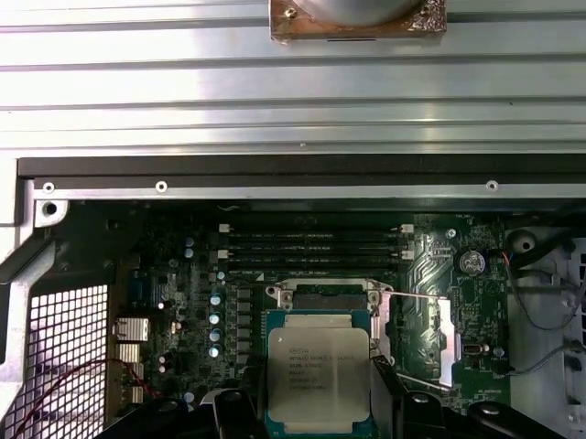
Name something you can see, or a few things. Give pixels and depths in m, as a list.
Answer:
- cpu (318, 370): 0.151 m

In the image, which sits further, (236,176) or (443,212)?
(443,212)

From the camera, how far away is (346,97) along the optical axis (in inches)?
12.85

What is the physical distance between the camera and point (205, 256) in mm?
299

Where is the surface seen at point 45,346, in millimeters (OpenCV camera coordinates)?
(-137, 68, 200)

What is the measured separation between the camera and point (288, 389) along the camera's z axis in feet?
0.49

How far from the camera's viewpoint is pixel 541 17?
0.32m

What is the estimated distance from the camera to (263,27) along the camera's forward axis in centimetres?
33.4

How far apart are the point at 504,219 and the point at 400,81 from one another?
149 mm

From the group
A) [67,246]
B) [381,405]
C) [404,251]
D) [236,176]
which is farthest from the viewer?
[404,251]

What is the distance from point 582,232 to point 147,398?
0.38 m

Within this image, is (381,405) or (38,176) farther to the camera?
(38,176)

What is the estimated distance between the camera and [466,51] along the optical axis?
1.059 feet

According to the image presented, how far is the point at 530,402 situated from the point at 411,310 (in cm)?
12.7

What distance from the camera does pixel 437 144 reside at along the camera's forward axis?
31.9 cm

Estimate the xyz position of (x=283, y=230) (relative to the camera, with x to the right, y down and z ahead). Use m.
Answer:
(-0.007, 0.005, 0.298)

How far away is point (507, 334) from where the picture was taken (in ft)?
0.92

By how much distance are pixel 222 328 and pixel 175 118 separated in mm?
193
